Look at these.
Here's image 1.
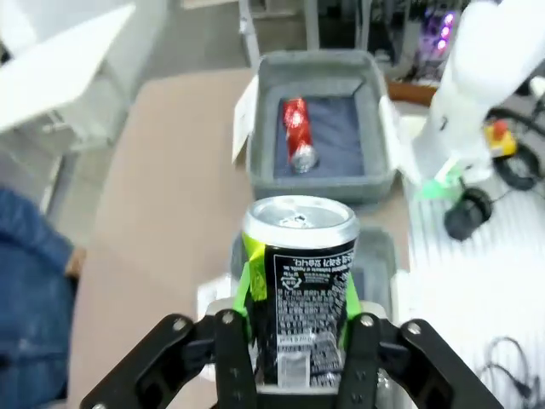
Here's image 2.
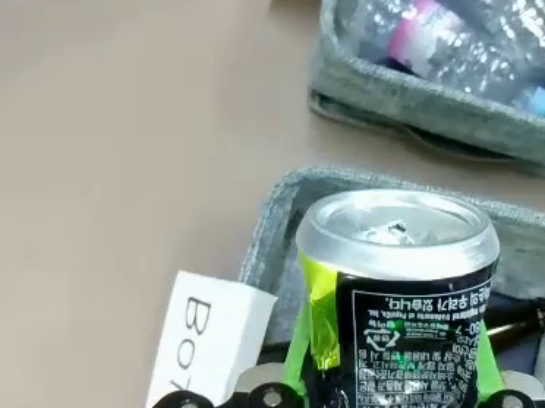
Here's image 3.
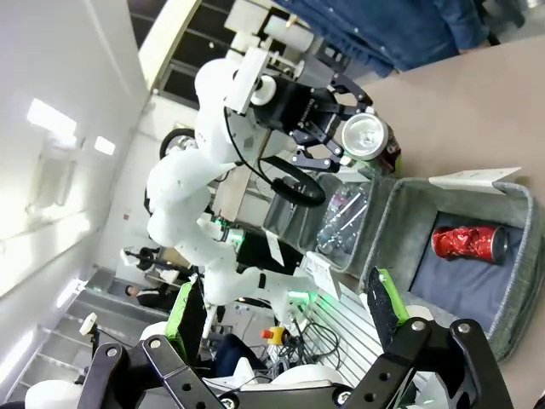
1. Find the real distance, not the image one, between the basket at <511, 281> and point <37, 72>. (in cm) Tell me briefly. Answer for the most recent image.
Looks like 272.7 cm.
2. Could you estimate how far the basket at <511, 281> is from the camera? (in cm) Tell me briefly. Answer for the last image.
26.9 cm from the camera.
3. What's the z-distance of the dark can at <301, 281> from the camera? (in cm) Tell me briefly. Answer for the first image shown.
Roughly 11.3 cm from the viewpoint.
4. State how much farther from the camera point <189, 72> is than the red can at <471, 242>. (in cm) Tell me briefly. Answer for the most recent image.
533.1 cm.
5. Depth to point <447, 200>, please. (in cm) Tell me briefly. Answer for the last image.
About 48.3 cm from the camera.
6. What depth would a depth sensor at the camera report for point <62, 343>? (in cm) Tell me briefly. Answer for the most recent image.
297.8 cm, roughly.
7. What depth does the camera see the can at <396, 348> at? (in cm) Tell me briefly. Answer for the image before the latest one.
Maybe 11.0 cm.
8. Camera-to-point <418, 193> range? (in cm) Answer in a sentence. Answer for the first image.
It's about 65.4 cm away.
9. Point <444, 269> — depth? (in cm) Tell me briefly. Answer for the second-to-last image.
10.4 cm from the camera.
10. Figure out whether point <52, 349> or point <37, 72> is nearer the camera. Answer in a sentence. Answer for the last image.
Point <37, 72> is nearer the lens.
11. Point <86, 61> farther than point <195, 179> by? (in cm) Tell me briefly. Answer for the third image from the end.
Close to 26.9 cm.
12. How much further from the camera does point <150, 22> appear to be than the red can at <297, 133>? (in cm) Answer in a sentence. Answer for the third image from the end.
The gap is 175.6 cm.
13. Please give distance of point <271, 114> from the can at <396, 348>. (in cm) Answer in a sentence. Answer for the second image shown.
I get 30.5 cm.
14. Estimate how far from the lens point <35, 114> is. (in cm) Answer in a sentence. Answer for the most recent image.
Point <35, 114> sits about 192.0 cm away.
